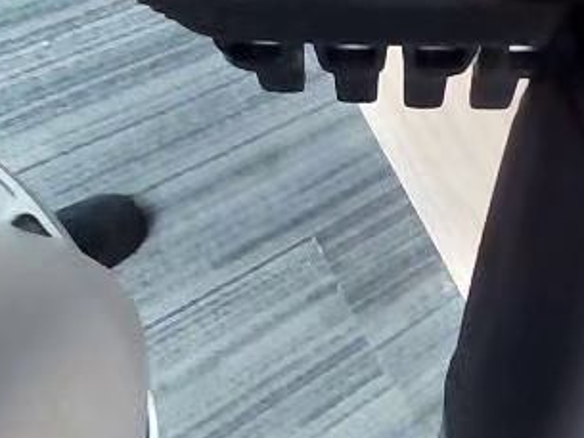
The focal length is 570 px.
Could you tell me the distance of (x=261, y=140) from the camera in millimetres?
604

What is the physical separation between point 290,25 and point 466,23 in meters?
0.024

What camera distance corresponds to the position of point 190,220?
593 millimetres

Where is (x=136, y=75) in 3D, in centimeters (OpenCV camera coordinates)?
(-14.9, -14.2, 59.2)

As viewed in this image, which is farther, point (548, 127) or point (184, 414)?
point (184, 414)

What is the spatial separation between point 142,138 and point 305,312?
236mm

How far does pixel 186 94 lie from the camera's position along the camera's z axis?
59.7cm

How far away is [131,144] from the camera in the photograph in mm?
589

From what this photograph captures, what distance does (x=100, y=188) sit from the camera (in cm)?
58.4

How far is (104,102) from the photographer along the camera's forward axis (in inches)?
23.13

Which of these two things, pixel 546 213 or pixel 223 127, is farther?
pixel 223 127

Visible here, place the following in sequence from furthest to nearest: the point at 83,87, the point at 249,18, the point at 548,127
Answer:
the point at 83,87 → the point at 249,18 → the point at 548,127

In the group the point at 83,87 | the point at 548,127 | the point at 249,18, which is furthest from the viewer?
the point at 83,87

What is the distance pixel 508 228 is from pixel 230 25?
0.147 ft

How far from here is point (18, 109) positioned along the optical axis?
0.578 m

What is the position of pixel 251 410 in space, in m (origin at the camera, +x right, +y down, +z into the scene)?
(-0.036, 0.186, 0.593)

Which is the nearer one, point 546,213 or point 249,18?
point 546,213

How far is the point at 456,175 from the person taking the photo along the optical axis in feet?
1.789

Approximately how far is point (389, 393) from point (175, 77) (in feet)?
1.292

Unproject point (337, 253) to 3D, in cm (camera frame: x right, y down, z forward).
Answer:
(4.9, 3.6, 61.0)

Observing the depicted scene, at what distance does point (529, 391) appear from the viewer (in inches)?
2.14

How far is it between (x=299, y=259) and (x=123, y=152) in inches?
7.85

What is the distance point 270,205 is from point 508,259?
1.795 feet
